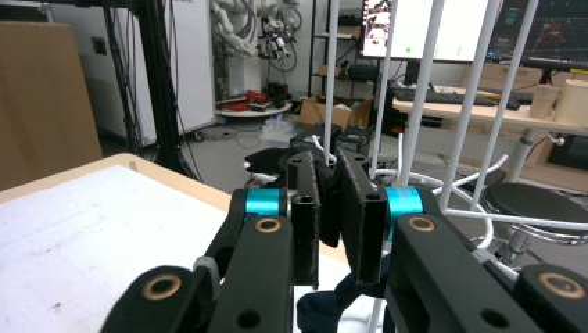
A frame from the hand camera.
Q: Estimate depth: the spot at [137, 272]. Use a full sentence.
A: The camera sees the spot at [137, 272] at a depth of 39.0 centimetres.
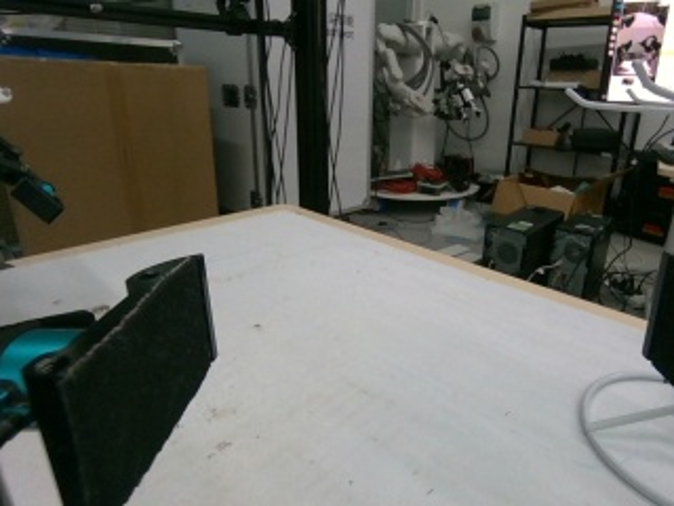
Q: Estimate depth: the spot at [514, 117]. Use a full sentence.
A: The camera sees the spot at [514, 117] at a depth of 311.2 centimetres.
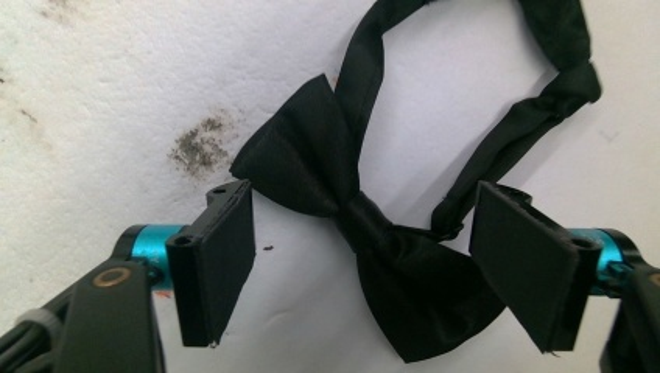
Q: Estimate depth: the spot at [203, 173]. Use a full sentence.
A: The camera sees the spot at [203, 173] at a depth of 12.5 centimetres.
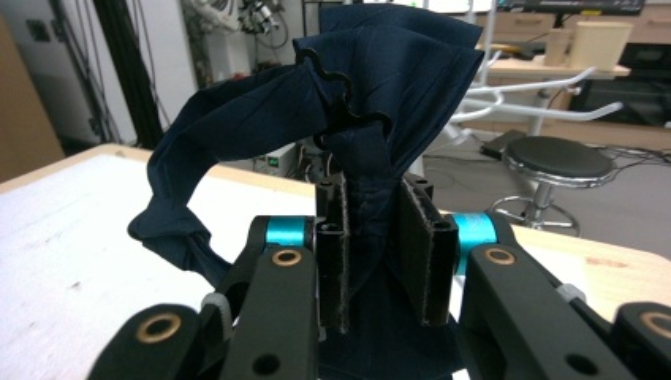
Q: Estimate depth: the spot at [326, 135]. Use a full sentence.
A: The camera sees the spot at [326, 135] at a depth of 10.9 centimetres.
